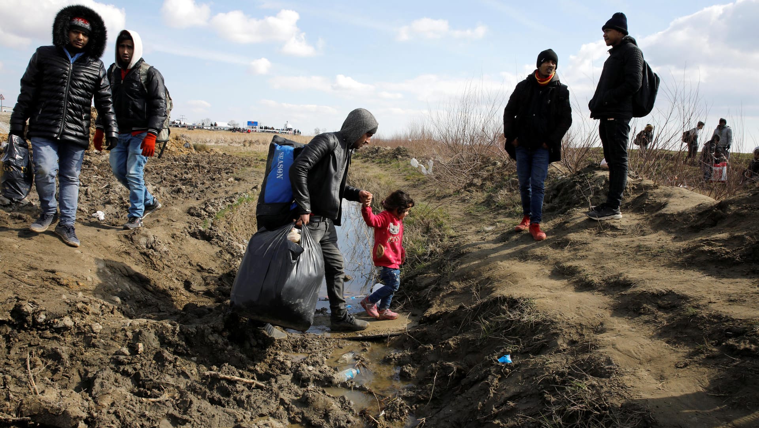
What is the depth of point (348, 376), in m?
3.305
